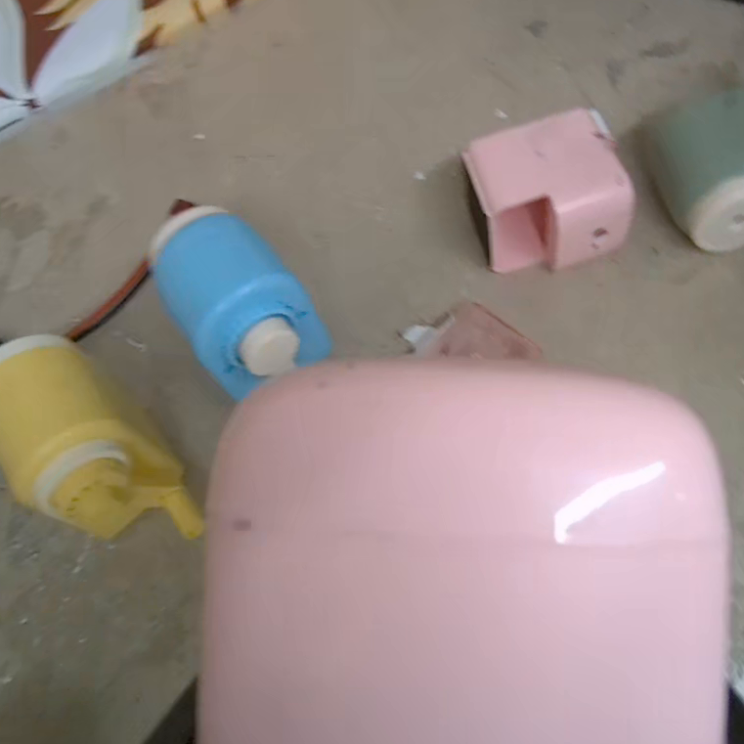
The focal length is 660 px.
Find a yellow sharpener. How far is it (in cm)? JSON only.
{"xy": [89, 464], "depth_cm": 26.7}
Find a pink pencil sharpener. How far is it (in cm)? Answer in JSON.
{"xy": [551, 184], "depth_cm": 33.9}
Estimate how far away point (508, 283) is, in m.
0.378
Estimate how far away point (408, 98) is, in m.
0.462
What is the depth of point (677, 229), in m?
0.386
